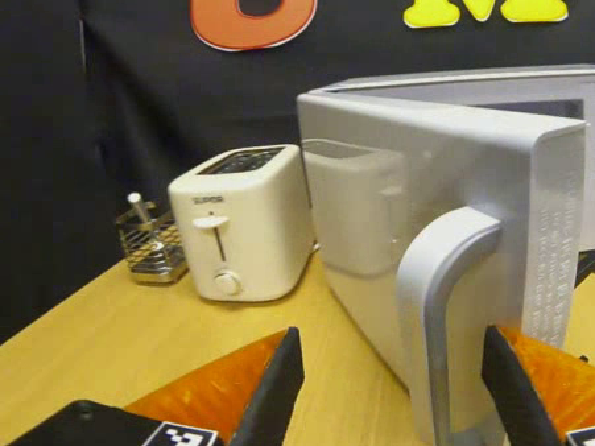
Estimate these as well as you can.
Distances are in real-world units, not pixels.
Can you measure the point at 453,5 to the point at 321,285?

About 63.0 cm, straight-line.

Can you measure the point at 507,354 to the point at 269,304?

About 37.8 cm, straight-line.

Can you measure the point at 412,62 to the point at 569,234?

About 70.8 cm, straight-line.

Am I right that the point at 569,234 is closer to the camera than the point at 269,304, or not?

Yes

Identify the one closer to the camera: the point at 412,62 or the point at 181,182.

The point at 181,182 is in front.

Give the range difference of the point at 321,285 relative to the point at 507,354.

It's 38.3 cm farther away.

